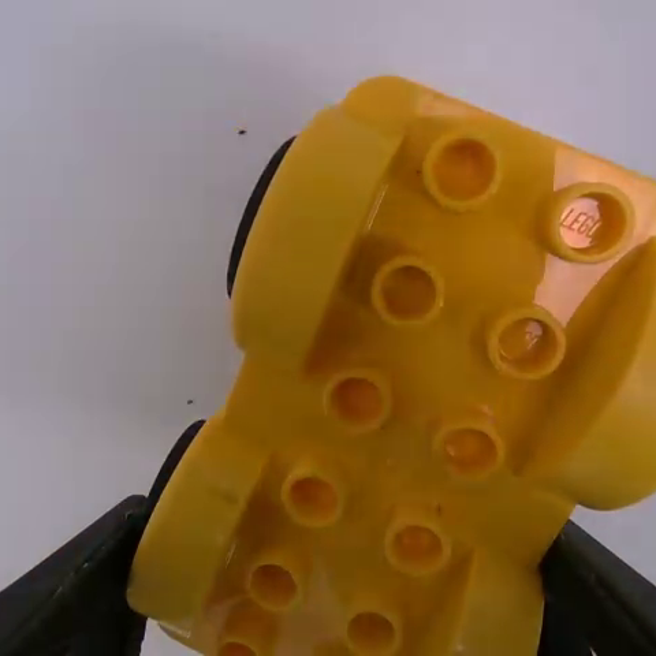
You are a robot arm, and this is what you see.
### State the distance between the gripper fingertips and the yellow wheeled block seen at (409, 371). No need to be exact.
4 cm

